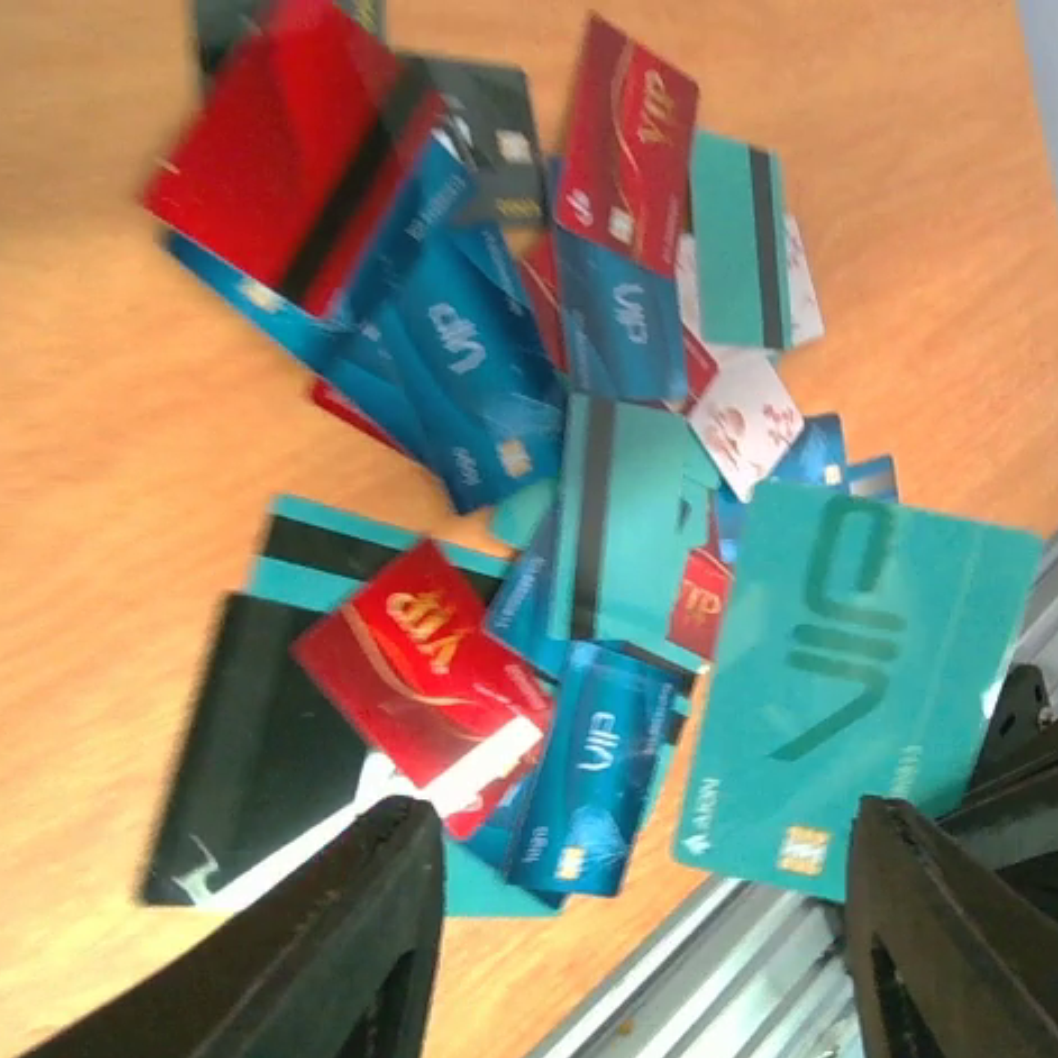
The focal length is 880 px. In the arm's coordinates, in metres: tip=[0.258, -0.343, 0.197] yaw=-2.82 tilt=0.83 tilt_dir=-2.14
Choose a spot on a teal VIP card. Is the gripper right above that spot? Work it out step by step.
Teal VIP card: at (744, 293)
Where the gripper would land: (210, 667)
Error right in the picture ≈ 0.198 m
Error up in the picture ≈ 0.139 m
Picture right, in the arm's axes = (cos(yaw), sin(yaw)) = (cos(-2.82), sin(-2.82)) = (-0.949, -0.316)
Picture up, in the arm's axes = (-sin(yaw), cos(yaw)) = (0.316, -0.949)
Move = error right × picture right + error up × picture up = 0.198 × (-0.949, -0.316) + 0.139 × (0.316, -0.949) = (-0.144, -0.194) m
New position = tip + move = (0.258, -0.343) + (-0.144, -0.194) = (0.114, -0.537) m
Distance to move = √((-0.144)² + (-0.194)²) = 0.242 m
Lined up (within 0.02 m)? 0.242 ≥ 0.02, so no
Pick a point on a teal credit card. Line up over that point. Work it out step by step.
Teal credit card: at (874, 612)
Where the gripper would land: (210, 667)
Error right in the picture ≈ 0.082 m
Error up in the picture ≈ 0.020 m
Picture right, in the arm's axes = (cos(yaw), sin(yaw)) = (cos(-2.82), sin(-2.82)) = (-0.949, -0.316)
Picture up, in the arm's axes = (-sin(yaw), cos(yaw)) = (0.316, -0.949)
Move = error right × picture right + error up × picture up = 0.082 × (-0.949, -0.316) + 0.020 × (0.316, -0.949) = (-0.071, -0.045) m
New position = tip + move = (0.258, -0.343) + (-0.071, -0.045) = (0.187, -0.388) m
Distance to move = √((-0.071)² + (-0.045)²) = 0.084 m
Lined up before the move (within 0.02 m)? 0.084 ≥ 0.02, so no
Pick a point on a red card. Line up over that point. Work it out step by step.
Red card: at (634, 106)
Where the gripper would land: (210, 667)
Error right in the picture ≈ 0.140 m
Error up in the picture ≈ 0.199 m
Picture right, in the arm's axes = (cos(yaw), sin(yaw)) = (cos(-2.82), sin(-2.82)) = (-0.949, -0.316)
Picture up, in the arm's axes = (-sin(yaw), cos(yaw)) = (0.316, -0.949)
Move = error right × picture right + error up × picture up = 0.140 × (-0.949, -0.316) + 0.199 × (0.316, -0.949) = (-0.070, -0.233) m
New position = tip + move = (0.258, -0.343) + (-0.070, -0.233) = (0.188, -0.576) m
Distance to move = √((-0.070)² + (-0.233)²) = 0.243 m
Lined up before the move (within 0.02 m)? 0.243 ≥ 0.02, so no
